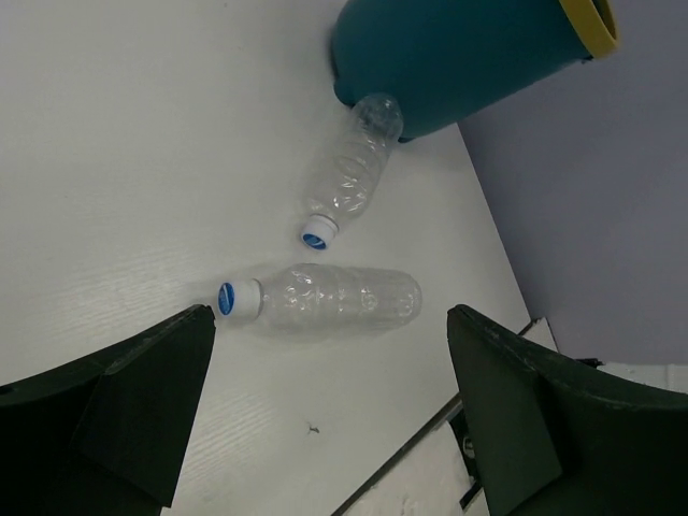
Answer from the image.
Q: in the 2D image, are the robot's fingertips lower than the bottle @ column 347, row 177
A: Yes.
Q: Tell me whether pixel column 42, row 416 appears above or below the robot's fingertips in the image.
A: Below.
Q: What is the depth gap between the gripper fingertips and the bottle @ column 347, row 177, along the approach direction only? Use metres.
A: 0.253 metres.
